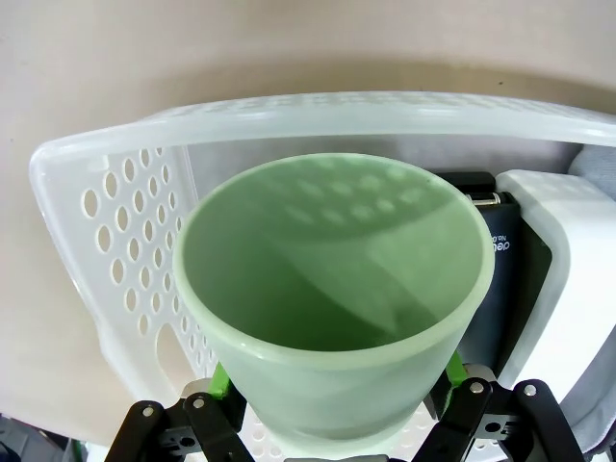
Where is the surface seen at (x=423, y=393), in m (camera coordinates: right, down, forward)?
(0.032, 0.042, 0.092)

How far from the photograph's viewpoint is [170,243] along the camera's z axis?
5.25 inches

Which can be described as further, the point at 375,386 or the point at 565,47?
the point at 565,47

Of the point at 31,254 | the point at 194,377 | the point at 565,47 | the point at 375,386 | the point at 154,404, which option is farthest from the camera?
the point at 194,377

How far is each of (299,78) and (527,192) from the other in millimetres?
101

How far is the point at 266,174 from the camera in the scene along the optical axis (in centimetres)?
11.0

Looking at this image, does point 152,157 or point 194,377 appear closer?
point 152,157

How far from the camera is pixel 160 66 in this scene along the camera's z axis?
121mm

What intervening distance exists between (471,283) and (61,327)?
0.264 meters

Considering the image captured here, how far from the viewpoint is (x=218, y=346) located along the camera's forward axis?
0.075 meters

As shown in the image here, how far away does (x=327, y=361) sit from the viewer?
0.064 metres

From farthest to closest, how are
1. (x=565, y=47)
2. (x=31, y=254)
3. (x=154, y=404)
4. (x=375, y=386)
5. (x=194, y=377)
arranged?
(x=194, y=377) → (x=31, y=254) → (x=565, y=47) → (x=154, y=404) → (x=375, y=386)

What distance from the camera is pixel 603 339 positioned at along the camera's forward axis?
116 mm

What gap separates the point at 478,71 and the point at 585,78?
2.63 inches

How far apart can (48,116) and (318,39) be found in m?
0.132

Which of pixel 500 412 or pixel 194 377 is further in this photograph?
pixel 194 377

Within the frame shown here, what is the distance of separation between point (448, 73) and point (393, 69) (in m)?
0.024

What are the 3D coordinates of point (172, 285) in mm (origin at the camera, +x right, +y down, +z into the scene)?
(-58, 15, 134)

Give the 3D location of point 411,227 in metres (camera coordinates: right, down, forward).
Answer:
(0.033, -0.007, 0.115)

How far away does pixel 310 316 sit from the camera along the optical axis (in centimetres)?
14.9

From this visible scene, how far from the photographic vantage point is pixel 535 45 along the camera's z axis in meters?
0.117

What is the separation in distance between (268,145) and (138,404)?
4.37 inches

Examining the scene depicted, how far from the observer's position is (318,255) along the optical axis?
13.2 cm
